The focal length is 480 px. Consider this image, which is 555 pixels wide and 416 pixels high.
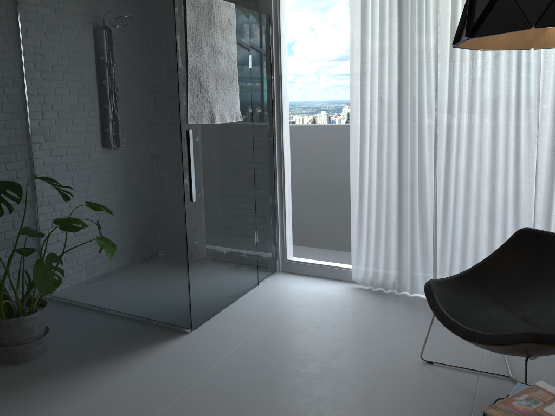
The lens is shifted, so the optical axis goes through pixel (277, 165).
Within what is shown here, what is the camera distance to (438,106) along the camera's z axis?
3220 millimetres

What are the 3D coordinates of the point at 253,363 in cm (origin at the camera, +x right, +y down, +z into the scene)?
(-13, 109, 264)

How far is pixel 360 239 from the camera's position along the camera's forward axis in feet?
11.8

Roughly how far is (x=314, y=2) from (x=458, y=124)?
1430mm

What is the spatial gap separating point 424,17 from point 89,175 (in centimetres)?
251

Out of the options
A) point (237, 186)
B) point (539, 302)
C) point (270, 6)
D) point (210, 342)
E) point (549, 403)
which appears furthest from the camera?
point (270, 6)

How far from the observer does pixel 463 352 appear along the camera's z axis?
8.79 ft

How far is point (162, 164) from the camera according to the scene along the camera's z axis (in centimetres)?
294

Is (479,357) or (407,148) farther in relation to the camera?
(407,148)

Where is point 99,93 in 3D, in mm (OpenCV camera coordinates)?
(-1154, -464, 3113)

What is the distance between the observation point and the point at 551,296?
2.44 meters

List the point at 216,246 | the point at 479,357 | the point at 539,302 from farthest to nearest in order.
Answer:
the point at 216,246 > the point at 479,357 > the point at 539,302

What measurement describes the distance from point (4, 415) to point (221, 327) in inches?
49.0

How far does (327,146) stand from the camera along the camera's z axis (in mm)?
3773

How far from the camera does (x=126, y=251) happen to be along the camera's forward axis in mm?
3188

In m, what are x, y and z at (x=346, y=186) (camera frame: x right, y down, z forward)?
(0.54, 0.16, 3.74)

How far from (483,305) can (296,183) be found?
1794 millimetres

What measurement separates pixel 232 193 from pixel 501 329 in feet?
6.06

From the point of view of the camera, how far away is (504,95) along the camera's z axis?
3.06 m

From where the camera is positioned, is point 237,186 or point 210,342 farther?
point 237,186

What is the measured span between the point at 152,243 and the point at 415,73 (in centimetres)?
210

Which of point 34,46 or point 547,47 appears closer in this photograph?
point 547,47

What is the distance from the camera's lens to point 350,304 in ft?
11.0
